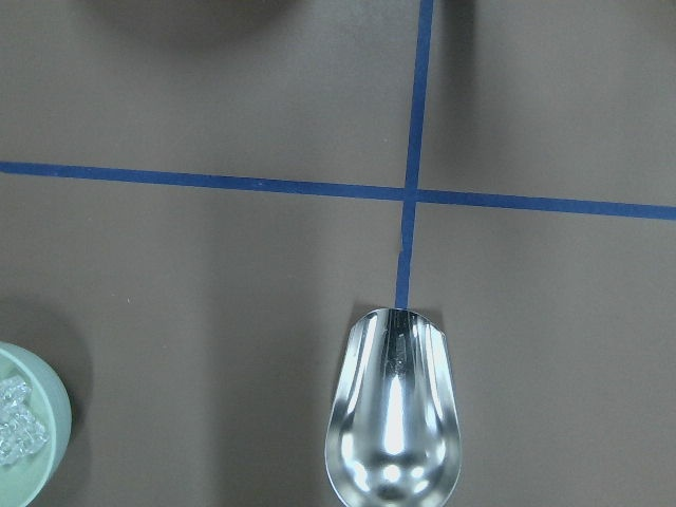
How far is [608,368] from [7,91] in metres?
0.528

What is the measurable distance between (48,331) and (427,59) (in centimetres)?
37.8

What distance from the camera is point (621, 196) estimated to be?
0.368 metres

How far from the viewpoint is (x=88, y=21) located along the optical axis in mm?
394

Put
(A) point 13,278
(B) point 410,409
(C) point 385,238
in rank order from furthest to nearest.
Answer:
1. (A) point 13,278
2. (C) point 385,238
3. (B) point 410,409

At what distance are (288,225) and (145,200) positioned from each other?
0.391 ft

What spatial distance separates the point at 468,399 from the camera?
15.01 inches

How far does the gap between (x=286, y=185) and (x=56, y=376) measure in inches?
9.45

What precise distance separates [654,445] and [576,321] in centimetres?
11.2

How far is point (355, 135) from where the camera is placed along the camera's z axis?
1.249 feet

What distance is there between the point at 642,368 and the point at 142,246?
402mm

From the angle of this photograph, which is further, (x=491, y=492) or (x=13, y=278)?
(x=13, y=278)

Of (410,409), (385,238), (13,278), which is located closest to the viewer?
(410,409)

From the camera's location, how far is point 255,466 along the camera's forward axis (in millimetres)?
394

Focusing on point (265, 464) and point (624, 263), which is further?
point (265, 464)

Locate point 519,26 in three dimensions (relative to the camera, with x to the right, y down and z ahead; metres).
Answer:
(0.136, -0.171, 0.370)

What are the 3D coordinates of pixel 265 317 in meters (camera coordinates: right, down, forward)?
(-0.059, 0.052, 0.390)

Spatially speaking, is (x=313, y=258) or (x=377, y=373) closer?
(x=377, y=373)

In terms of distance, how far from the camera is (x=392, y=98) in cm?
37.8

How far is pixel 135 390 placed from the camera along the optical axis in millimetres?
401

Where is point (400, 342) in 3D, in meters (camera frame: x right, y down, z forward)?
(0.046, 0.068, 0.364)

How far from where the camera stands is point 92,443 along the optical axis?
0.405 meters

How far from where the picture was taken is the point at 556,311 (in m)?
0.373
